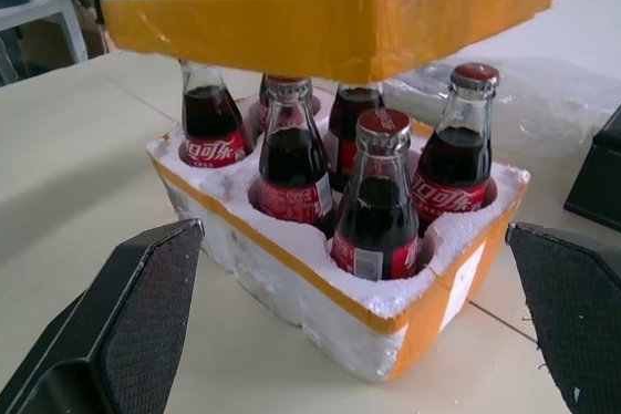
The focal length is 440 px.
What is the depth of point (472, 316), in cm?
33.2
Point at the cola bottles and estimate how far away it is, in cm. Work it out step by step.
Location: (372, 210)
Edges: (370, 279), (401, 113)
Size in pixels = √((401 − 370)² + (279 − 113)²) = 169 px
Real size ≈ 9.5 cm
Distance = focal length × real size ÷ size in pixels = 440 × 9.5 ÷ 169 = 24.7 cm
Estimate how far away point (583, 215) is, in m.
0.41
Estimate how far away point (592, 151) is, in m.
0.38
